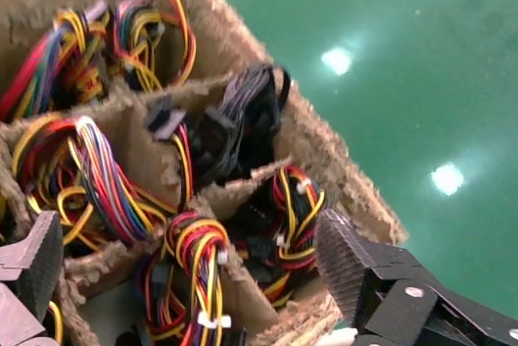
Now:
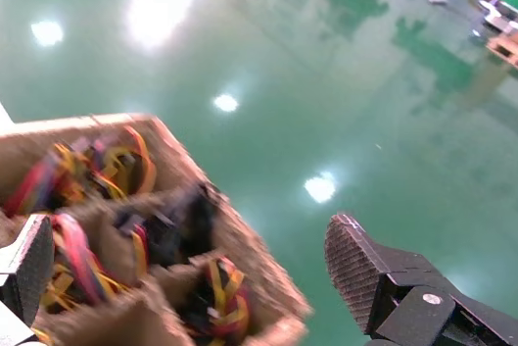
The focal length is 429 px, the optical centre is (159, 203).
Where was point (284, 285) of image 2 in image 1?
[372, 205]
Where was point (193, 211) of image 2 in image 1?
[253, 106]
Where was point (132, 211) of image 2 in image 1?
[170, 106]
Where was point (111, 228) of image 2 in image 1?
[143, 132]
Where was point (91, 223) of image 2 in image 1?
[115, 123]
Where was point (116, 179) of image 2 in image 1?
[143, 58]
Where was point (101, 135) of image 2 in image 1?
out of view
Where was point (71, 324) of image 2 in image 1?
[97, 268]
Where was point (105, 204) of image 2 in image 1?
[133, 97]
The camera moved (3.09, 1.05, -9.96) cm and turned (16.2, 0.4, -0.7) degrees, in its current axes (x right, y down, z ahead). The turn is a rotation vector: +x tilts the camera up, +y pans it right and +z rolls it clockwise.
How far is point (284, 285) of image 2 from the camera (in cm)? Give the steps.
Same point in image 1: (372, 205)
Lens distortion: small
Without the rotation = (372, 205) rotated by (-16.2, -0.4, 0.7) degrees = (377, 332)
Shift in x = 377 - 284 = 93 px
Pixels from centre = 377 - 159 = 218 px
Depth = (focal length * move right - pixels from centre * move ahead) / shift = (429 * 3.09 - 218 * (-9.96)) / 93 = (1325.61 - (-2171.28)) / 93 = 3496.89 / 93 = 37.6 cm
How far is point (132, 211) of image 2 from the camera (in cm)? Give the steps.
Same point in image 1: (170, 106)
Lens distortion: small
Without the rotation = (170, 106) rotated by (-16.2, -0.4, 0.7) degrees = (167, 229)
Shift in x = 167 - 132 = 35 px
Pixels from centre = 167 - 159 = 8 px
Depth = (focal length * move right - pixels from centre * move ahead) / shift = (429 * 3.09 - 8 * (-9.96)) / 35 = (1325.61 - (-79.68)) / 35 = 1405.29 / 35 = 40.2 cm
